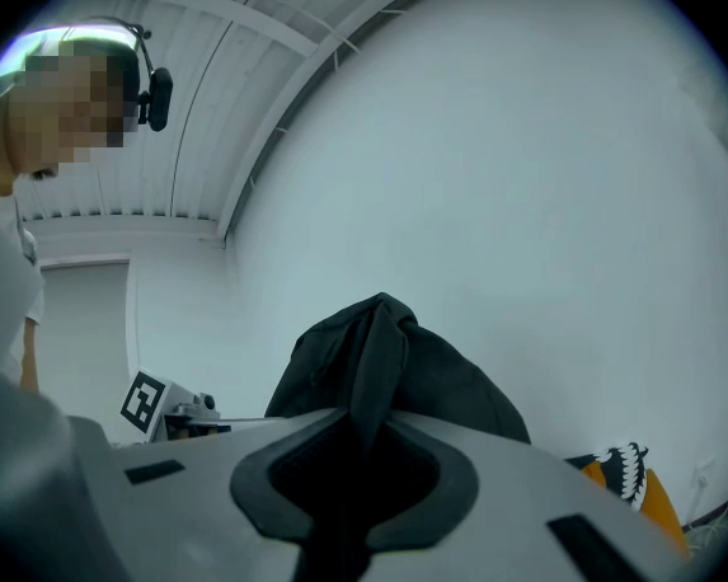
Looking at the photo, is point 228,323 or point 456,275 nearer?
point 456,275

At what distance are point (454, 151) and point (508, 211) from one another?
0.799 ft

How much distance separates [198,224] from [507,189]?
7.715 feet

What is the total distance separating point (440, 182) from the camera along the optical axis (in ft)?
1.664

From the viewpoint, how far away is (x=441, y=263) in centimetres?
51.1

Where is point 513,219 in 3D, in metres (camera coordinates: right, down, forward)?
(0.364, -0.182, 0.389)

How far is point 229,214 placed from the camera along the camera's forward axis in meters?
1.525

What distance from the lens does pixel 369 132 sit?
2.203 feet

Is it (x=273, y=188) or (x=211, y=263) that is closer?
(x=273, y=188)

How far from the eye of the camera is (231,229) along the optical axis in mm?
1766

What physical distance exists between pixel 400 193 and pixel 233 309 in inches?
67.57

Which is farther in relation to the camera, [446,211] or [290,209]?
[290,209]

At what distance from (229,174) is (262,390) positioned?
179.3 cm

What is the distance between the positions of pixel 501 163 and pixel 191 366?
2087mm

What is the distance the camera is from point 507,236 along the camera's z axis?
401mm

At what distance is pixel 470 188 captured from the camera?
1.490 feet

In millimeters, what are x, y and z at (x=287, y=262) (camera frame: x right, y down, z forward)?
(-417, -161, 1012)

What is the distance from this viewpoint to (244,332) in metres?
1.457

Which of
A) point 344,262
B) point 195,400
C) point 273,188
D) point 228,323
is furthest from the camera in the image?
point 228,323

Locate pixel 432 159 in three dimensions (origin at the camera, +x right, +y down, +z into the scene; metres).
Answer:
(0.209, -0.408, 0.517)

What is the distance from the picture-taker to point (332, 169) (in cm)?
80.5

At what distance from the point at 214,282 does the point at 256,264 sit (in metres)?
0.659

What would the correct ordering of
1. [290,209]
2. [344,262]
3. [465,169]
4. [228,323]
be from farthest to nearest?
[228,323] > [290,209] > [344,262] > [465,169]
